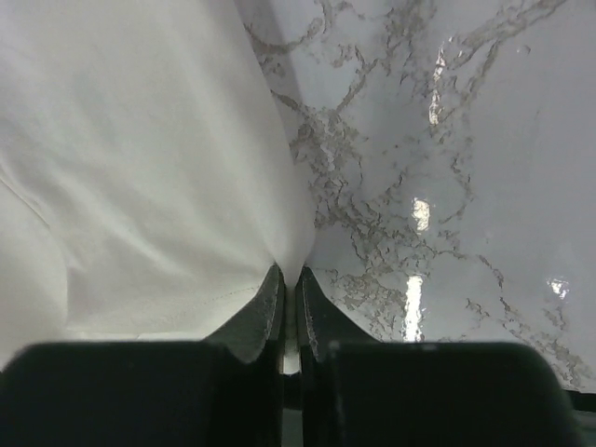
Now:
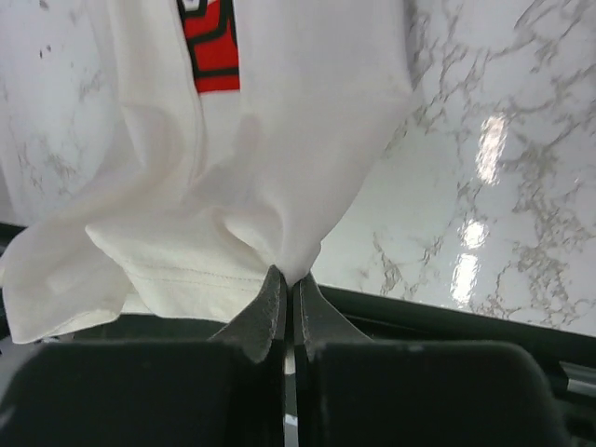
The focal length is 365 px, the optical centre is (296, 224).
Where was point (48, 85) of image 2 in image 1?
out of view
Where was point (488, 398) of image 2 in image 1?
on the gripper
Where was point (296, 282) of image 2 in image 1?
on the gripper
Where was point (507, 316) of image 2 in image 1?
hidden
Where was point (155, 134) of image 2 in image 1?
out of view
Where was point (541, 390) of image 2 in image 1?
on the gripper
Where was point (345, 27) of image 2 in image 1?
out of view
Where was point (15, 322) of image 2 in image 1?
out of view
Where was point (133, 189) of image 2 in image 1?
out of view
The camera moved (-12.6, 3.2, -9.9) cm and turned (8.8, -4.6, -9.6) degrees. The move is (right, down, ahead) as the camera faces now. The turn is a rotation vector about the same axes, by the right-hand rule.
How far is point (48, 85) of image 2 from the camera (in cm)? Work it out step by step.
In image 1: out of view, so can't triangulate
Depth ≈ 33.4 cm
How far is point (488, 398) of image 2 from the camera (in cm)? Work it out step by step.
In image 1: it moves with the camera, so can't triangulate
Depth ≈ 3.1 cm
